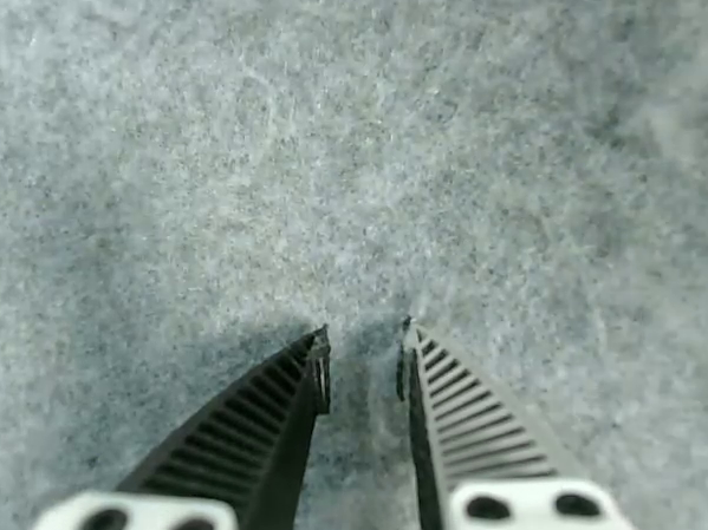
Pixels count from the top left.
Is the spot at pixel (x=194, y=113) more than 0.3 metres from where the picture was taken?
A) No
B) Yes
A

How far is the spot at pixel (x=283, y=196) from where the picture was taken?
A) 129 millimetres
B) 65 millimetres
A

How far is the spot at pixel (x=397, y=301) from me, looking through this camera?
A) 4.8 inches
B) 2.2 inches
A

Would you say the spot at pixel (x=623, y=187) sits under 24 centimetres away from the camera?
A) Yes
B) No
A

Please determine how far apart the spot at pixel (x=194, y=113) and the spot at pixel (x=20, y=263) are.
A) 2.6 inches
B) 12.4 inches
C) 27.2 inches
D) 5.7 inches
A

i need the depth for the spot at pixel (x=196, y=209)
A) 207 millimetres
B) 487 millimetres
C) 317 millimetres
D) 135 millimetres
D

